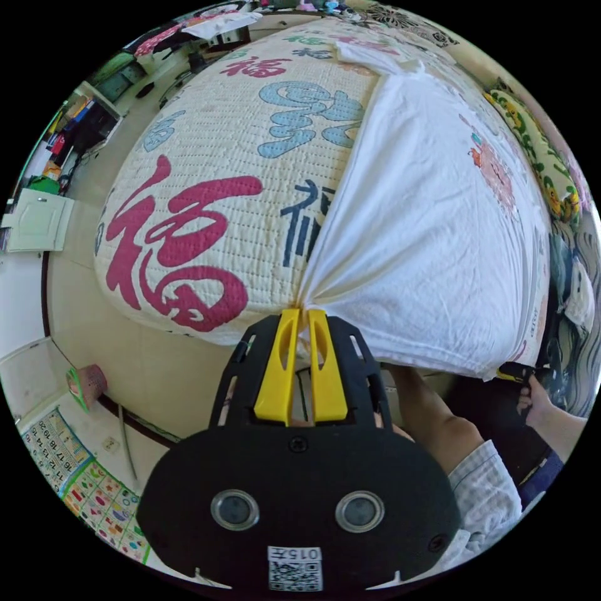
Which is the far one, point (208, 216) or point (224, 310)?
point (224, 310)
From the camera's point of view, is point (347, 183) or point (427, 271) farther away?
point (427, 271)
the camera and point (294, 215) more than 70mm apart?
yes
How far away does point (161, 211) sit from the point where this was shot?
108mm
Give me the depth of point (283, 152).
126mm
I'm wondering how far point (347, 183) is from point (427, 271).
118mm
Point (283, 152) to point (161, 211), how far?
123mm
